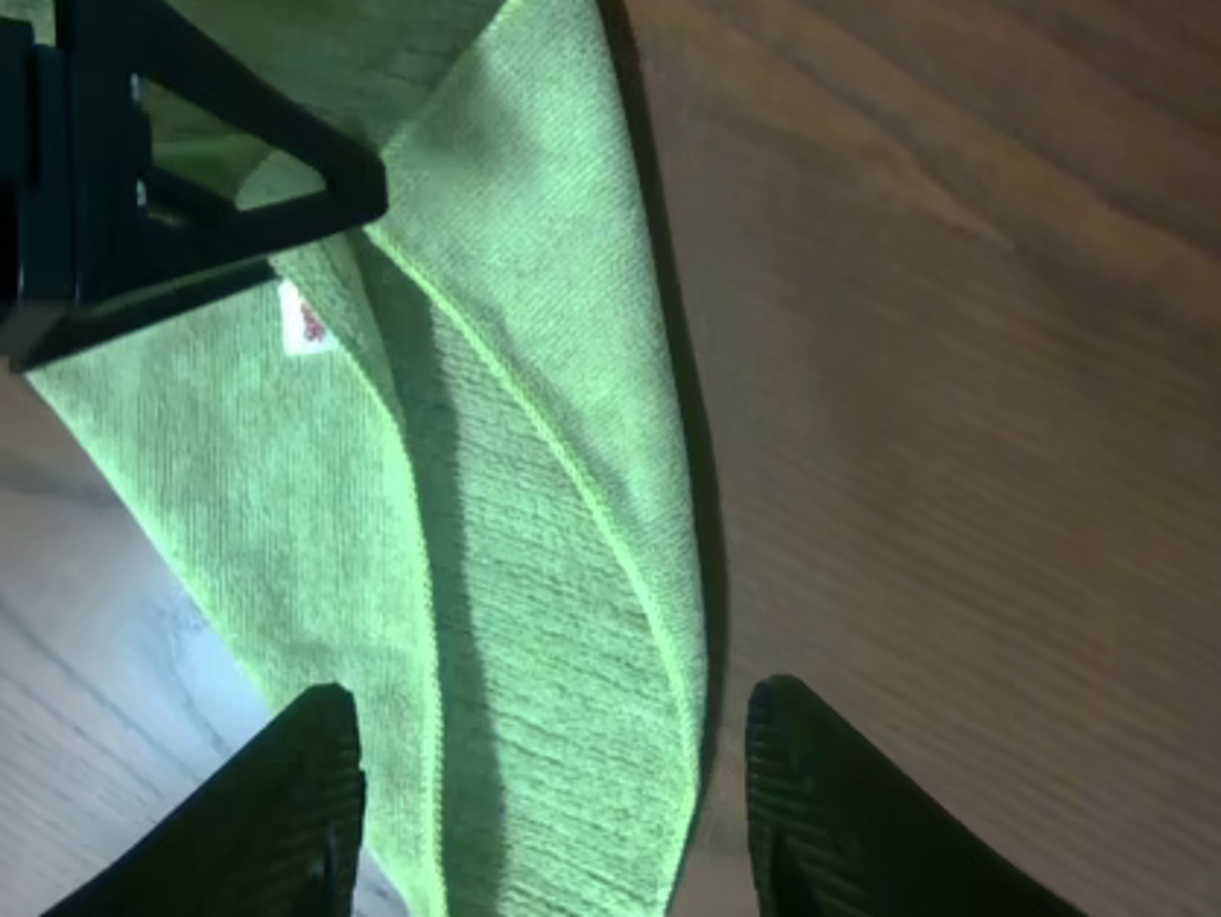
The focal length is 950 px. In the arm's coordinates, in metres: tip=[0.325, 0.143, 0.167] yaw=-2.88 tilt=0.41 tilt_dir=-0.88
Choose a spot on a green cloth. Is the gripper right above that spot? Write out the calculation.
Green cloth: at (407, 495)
Spot straight below the gripper: (651, 497)
Offset right in the image ≈ -0.072 m
Offset up in the image ≈ -0.002 m
Image right, in the arm's axes = (cos(yaw), sin(yaw)) = (cos(-2.88), sin(-2.88)) = (-0.966, -0.259)
Image up, in the arm's axes = (-sin(yaw), cos(yaw)) = (0.259, -0.966)
Move = offset right × image right + offset up × image up = -0.072 × (-0.966, -0.259) + (-0.002) × (0.259, -0.966) = (0.069, 0.021) m
Goal = tip + move = (0.325, 0.143) + (0.069, 0.021) = (0.394, 0.164) m
Distance to move = √(0.069² + 0.021²) = 0.072 m
Lined up (within 0.02 m)? 0.072 ≥ 0.02, so no
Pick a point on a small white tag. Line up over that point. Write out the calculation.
Small white tag: at (302, 328)
Spot straight below the gripper: (651, 497)
Offset right in the image ≈ -0.104 m
Offset up in the image ≈ 0.046 m
Image right, in the arm's axes = (cos(yaw), sin(yaw)) = (cos(-2.88), sin(-2.88)) = (-0.966, -0.259)
Image up, in the arm's axes = (-sin(yaw), cos(yaw)) = (0.259, -0.966)
Move = offset right × image right + offset up × image up = -0.104 × (-0.966, -0.259) + 0.046 × (0.259, -0.966) = (0.112, -0.017) m
Goal = tip + move = (0.325, 0.143) + (0.112, -0.017) = (0.437, 0.126) m
Distance to move = √(0.112² + (-0.017)²) = 0.113 m
Lined up already (within 0.02 m)? 0.113 ≥ 0.02, so no
